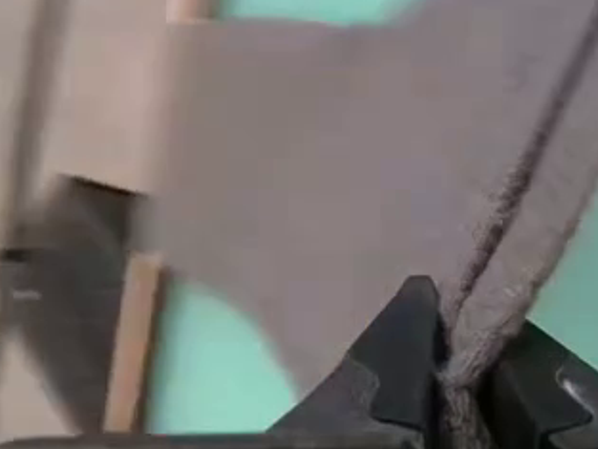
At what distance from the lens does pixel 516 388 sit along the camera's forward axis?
0.215 ft

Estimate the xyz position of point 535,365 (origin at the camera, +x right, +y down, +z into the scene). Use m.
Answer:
(0.028, 0.017, 0.070)

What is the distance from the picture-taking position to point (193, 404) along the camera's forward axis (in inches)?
22.50

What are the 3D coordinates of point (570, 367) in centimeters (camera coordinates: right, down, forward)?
(3.2, 1.7, 6.9)

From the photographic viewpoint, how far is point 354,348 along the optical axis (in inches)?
3.04

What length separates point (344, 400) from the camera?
66 mm

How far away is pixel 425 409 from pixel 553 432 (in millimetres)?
13

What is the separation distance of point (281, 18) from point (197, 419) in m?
0.36

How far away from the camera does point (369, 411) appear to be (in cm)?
6.3

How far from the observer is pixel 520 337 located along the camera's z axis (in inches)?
3.08

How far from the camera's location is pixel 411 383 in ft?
0.22

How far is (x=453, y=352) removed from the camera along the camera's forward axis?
0.277 feet

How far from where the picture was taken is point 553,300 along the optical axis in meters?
0.41

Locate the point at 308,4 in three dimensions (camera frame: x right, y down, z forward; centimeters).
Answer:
(0.9, -19.3, 54.1)
